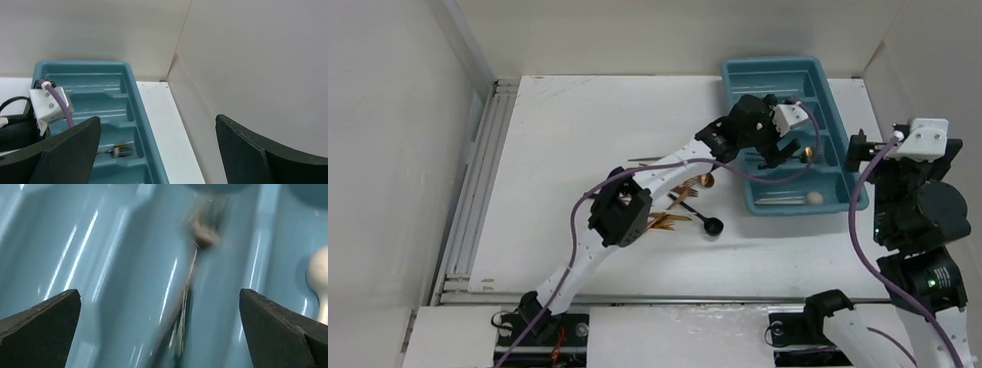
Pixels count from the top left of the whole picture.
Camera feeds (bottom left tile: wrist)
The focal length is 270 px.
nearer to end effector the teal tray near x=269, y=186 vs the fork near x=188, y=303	The fork
